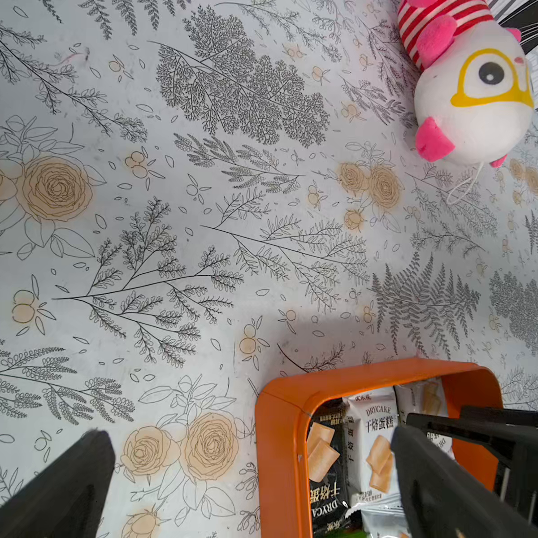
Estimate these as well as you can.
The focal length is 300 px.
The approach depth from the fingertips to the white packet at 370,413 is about 8.5 centimeters.
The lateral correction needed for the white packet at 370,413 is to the right.
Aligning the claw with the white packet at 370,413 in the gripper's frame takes 8.7 centimeters to the right and 9.2 centimeters down.
